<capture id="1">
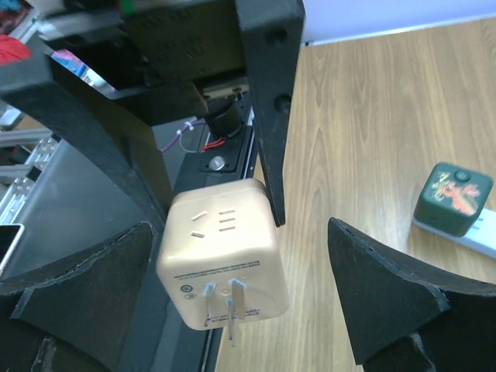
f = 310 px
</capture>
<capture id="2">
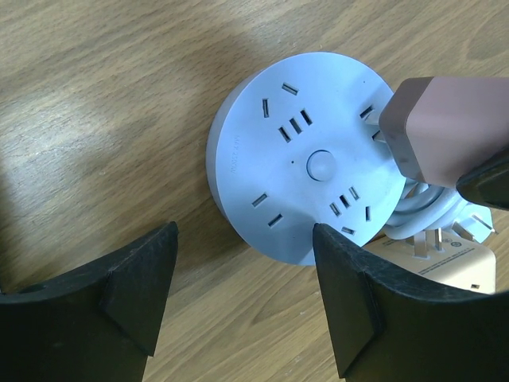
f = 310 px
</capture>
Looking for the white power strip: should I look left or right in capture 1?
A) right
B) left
A
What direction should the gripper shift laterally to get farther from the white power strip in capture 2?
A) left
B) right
A
